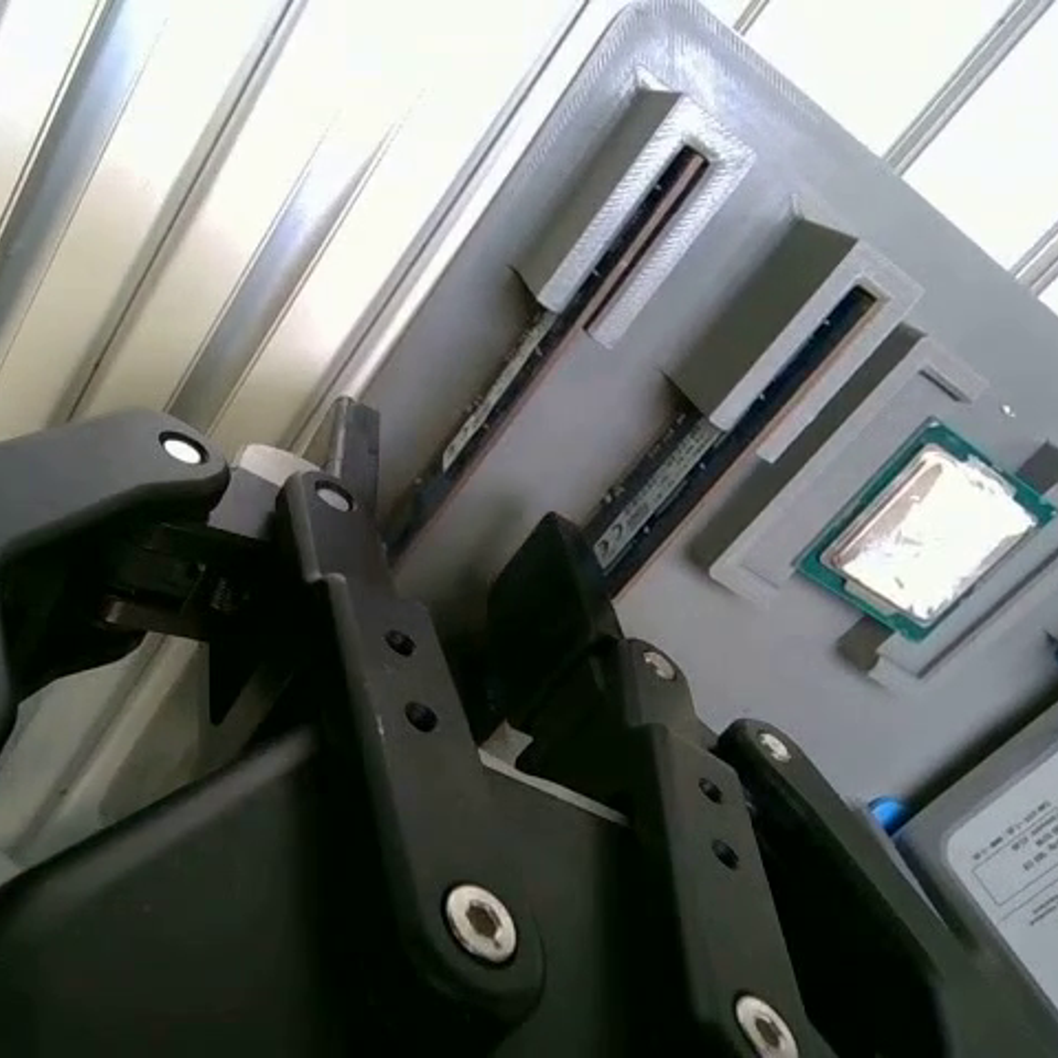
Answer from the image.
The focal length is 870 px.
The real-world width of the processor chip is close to 4cm.
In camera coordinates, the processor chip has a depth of 17cm.
